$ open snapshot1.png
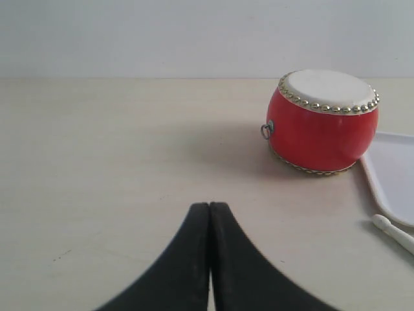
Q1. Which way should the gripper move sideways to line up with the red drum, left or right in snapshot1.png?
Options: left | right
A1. right

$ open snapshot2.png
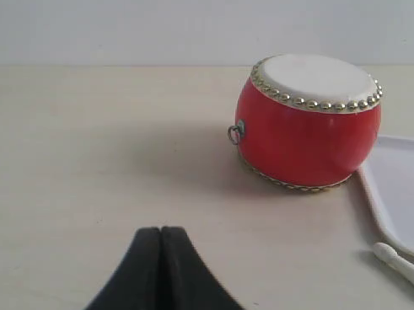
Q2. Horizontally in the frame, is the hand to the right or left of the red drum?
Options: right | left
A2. left

